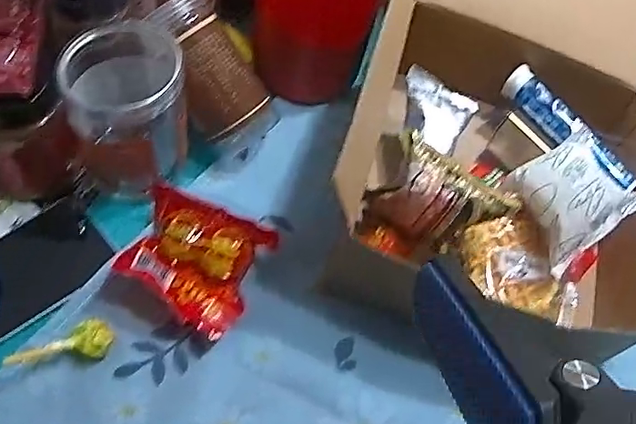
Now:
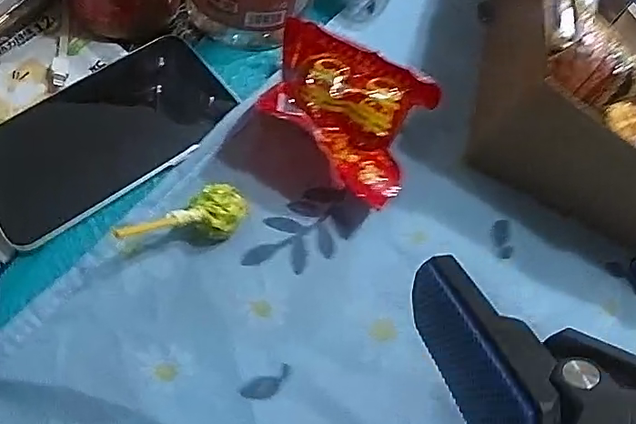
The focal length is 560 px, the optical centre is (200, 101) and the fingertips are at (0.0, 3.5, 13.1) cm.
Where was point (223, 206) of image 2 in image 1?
[90, 338]
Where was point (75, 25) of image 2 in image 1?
[1, 190]
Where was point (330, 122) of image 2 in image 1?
[185, 267]
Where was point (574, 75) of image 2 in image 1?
[409, 212]
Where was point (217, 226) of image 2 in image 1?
[86, 352]
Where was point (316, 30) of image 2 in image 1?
[173, 193]
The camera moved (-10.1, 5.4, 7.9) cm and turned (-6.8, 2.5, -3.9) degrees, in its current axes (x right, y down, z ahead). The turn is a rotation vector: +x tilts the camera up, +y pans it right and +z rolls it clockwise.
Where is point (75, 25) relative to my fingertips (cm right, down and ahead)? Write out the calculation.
Same point in image 1: (1, 190)
Lens distortion: too large to triangulate
Depth ≈ 32.9 cm
Right of the camera ≈ -7.5 cm
Down from the camera ≈ -4.6 cm
Offset = (right, down, depth) − fingertips = (-7.5, -4.6, 32.9) − (0.0, 3.5, 13.1) = (-7.5, -8.1, 19.8) cm
Between the fingers? no
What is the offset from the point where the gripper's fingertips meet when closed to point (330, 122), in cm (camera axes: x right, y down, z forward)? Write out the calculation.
Same point in image 1: (185, 267)
Lens distortion: small
Without the rotation = (185, 267) rotated by (6.8, -2.5, 3.9) degrees = (152, 195)
Shift in x = 152 − 330 = -178 px
Pixels from centre = 152 − 200 = -48 px
Depth = (focal length × move right − pixels from centre × move ahead) / shift = (560 × (-10.1) − (-48) × 7.9) / (-178) = (-5656 − (-379.2)) / (-178) = -5276.8 / (-178) = 29.6 cm
Right of the camera = (x − centre x) × depth / focal length = (330 − 200) × 29.6 / 560 = 6.9 cm
Down from the camera = (y − centre y) × depth / focal length = (122 − 101) × 29.6 / 560 = 1.1 cm
Offset = (right, down, depth) − fingertips = (6.9, 1.1, 29.6) − (0.0, 3.5, 13.1) = (6.9, -2.4, 16.5) cm
Between the fingers? no
